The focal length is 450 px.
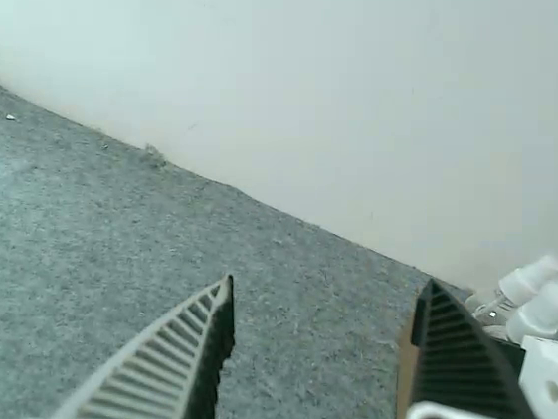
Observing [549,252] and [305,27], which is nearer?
[305,27]

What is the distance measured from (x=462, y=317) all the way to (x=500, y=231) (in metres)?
0.444

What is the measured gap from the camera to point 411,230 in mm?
520

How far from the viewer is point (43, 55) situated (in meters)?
0.513

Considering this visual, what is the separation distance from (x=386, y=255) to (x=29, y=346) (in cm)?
38.7

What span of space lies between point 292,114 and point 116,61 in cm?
20.2

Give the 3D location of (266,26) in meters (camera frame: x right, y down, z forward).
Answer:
(-0.013, -0.182, 0.450)

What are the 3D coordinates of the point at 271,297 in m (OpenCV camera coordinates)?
(-0.007, 0.079, 0.401)

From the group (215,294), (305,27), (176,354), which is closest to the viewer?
(176,354)

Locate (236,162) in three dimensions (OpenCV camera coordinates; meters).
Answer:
(-0.050, -0.055, 0.525)

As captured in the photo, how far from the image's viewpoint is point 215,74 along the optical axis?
19.01 inches

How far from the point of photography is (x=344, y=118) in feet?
1.567

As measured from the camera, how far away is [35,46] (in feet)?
1.674

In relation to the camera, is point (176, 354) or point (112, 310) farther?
point (112, 310)

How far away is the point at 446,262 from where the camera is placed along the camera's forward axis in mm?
530

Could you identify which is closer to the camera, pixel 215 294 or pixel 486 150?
pixel 215 294

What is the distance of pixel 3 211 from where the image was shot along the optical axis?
375 mm

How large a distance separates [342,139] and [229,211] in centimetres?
14.7

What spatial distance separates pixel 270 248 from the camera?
1.526ft

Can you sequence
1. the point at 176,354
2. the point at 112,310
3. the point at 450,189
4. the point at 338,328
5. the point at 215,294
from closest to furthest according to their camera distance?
the point at 176,354 < the point at 215,294 < the point at 112,310 < the point at 338,328 < the point at 450,189

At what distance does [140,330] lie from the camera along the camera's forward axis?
321 mm

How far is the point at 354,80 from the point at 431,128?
0.094m

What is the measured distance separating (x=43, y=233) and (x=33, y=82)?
0.252 m
